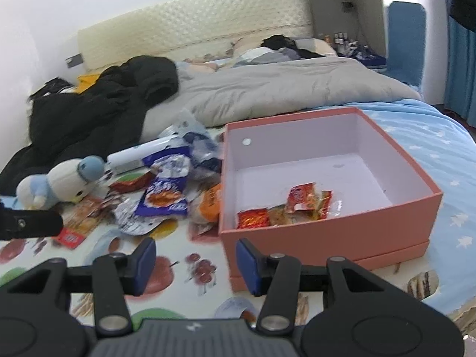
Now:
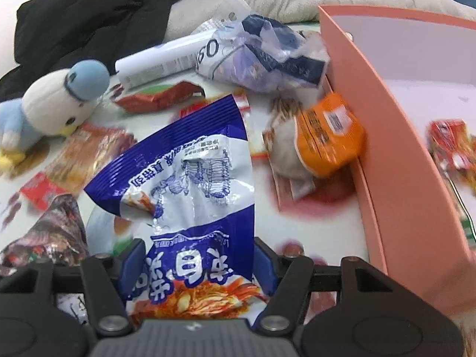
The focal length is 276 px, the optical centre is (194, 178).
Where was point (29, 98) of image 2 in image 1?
[53, 176]
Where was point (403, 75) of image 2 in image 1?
[290, 157]
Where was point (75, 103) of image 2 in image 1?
[83, 182]
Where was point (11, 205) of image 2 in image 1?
[39, 242]
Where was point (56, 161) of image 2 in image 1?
[70, 217]
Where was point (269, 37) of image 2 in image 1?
[198, 146]
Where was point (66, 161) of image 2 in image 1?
[77, 218]
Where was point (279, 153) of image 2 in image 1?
[192, 212]
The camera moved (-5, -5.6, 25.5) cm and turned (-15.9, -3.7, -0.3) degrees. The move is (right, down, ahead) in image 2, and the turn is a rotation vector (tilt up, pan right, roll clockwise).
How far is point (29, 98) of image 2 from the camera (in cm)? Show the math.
Match in image 1: (53, 176)
Lens distortion: too large to triangulate
Depth by eye ≈ 36.9 cm
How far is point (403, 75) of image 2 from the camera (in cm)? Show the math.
Match in image 1: (290, 157)
Lens distortion: too large to triangulate
Depth by eye ≈ 30.2 cm
